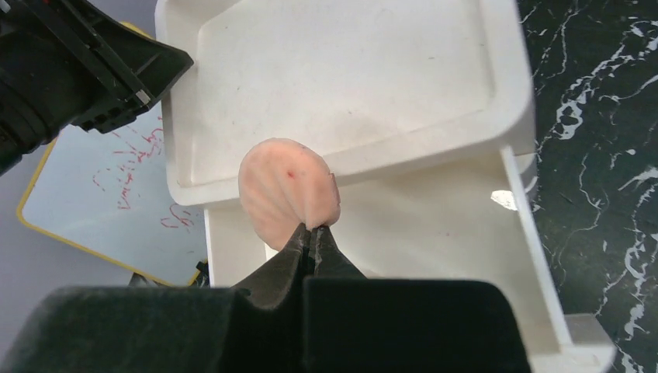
Q: Let me know whether the spot at pixel (x=541, y=94) is farther from the camera than 92 cm.
A: no
Q: what is distance of the spot at pixel (x=403, y=127) to the camera
In cm, please.
A: Maybe 19.4 cm.
Q: What's the range from the camera to the spot at pixel (x=537, y=91) (cm)?
A: About 37.7 cm from the camera.
Q: How far from the camera would you say the spot at pixel (x=395, y=151) is (cm)?
A: Estimated at 18.5 cm.
Q: distance the spot at pixel (x=599, y=134) and the spot at pixel (x=294, y=185)
In cm, please.
A: Just about 35.8 cm.
Q: In this picture, how far from the camera is the spot at pixel (x=599, y=134) (cm)?
A: Somewhere near 34.0 cm.
Q: ok so the spot at pixel (x=294, y=185) and the spot at pixel (x=70, y=191), which one is further away from the camera in this shot
A: My answer is the spot at pixel (x=70, y=191).
